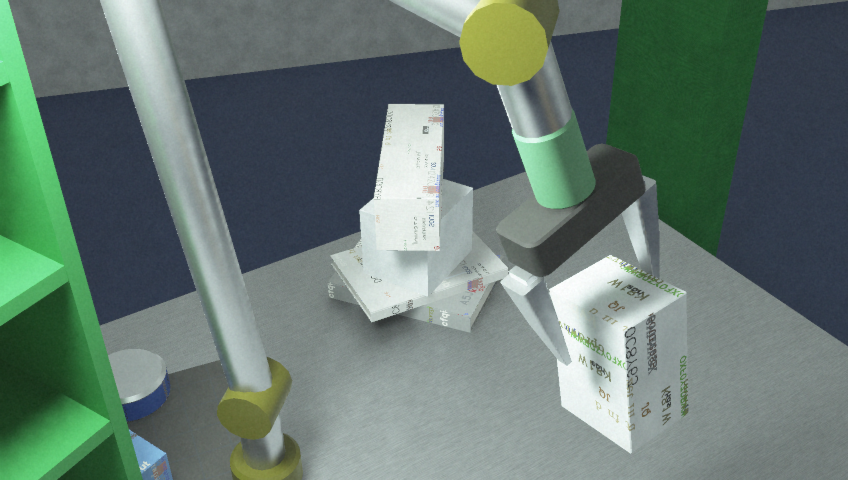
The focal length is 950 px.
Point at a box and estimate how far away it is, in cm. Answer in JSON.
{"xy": [623, 351], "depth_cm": 69.0}
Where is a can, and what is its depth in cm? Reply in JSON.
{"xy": [140, 381], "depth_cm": 100.8}
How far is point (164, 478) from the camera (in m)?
0.92
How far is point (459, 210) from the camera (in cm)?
111.8
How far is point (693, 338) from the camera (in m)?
1.10
